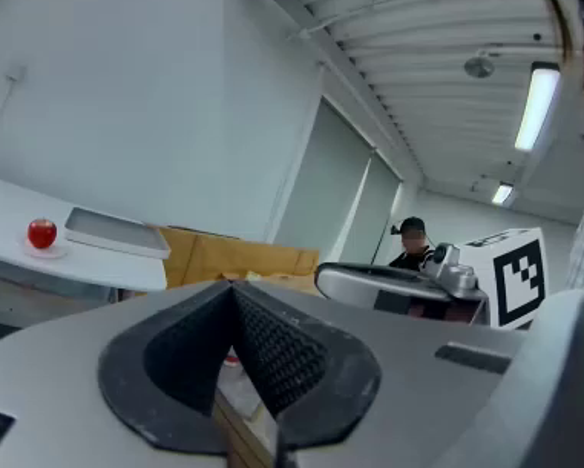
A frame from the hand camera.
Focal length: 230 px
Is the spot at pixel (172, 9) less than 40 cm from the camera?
Nope.
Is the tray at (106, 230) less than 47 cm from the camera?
Nope.
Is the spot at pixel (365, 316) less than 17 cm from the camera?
Yep.
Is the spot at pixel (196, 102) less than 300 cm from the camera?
Yep.
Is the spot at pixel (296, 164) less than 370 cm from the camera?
Yep.
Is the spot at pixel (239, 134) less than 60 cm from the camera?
Nope.
